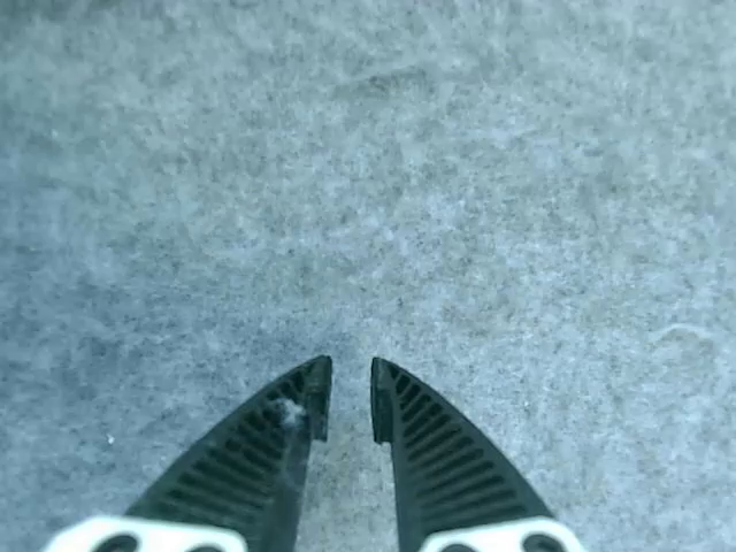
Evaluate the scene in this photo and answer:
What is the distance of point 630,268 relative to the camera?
17.4 centimetres

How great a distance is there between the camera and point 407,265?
0.529 ft

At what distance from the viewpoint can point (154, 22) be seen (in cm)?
15.9

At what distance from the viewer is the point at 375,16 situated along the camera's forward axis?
173 millimetres

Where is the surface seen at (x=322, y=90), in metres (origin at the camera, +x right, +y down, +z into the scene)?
(-0.019, -0.060, 0.167)

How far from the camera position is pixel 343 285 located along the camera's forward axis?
0.156 metres

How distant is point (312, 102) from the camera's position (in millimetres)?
165

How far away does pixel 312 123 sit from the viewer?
0.538ft

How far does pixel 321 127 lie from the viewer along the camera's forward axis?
16.5 centimetres

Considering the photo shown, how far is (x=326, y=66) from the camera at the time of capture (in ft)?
0.551
